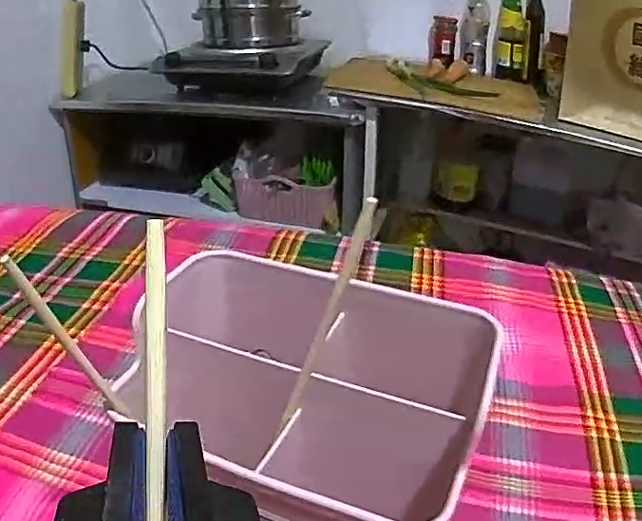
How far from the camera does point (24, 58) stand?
1118 mm

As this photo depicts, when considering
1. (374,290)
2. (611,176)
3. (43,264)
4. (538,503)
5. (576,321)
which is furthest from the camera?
(611,176)

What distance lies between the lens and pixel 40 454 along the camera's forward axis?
0.319 m

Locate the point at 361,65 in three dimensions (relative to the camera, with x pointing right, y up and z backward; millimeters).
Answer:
(108, 436, -1275)

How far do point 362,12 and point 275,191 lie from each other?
1.915ft

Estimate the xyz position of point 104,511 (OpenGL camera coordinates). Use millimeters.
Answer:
(-32, -39, -81)

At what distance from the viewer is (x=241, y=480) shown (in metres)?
0.198

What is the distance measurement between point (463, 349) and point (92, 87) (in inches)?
51.71

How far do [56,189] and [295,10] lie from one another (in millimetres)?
725

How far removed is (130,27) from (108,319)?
125.1 centimetres

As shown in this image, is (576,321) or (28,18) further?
(28,18)

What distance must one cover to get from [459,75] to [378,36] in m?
0.352

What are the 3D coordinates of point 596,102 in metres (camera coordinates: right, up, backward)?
(0.540, 0.291, -0.994)

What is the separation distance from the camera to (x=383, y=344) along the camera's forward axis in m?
0.263

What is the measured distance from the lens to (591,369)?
1.411 ft

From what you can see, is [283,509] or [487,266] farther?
[487,266]

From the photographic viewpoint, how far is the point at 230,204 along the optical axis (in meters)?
1.301

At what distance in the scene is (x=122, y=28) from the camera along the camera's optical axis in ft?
4.650

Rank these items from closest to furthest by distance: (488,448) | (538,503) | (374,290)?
(374,290) → (538,503) → (488,448)

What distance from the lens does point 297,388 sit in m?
0.224

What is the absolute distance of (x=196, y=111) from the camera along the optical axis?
1163 mm

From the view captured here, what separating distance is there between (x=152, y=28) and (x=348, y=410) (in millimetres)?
1591

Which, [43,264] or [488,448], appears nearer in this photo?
[488,448]
